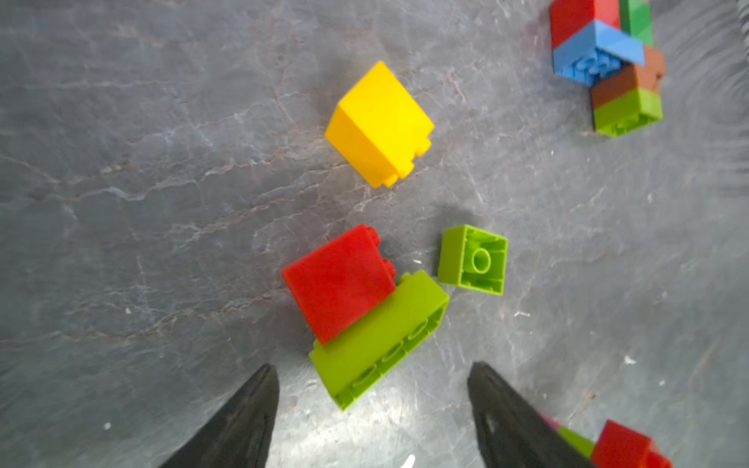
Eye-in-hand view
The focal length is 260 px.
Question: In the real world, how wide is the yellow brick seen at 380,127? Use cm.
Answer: About 4.0 centimetres.

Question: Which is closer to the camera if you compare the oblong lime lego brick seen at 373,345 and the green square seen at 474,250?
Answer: The oblong lime lego brick.

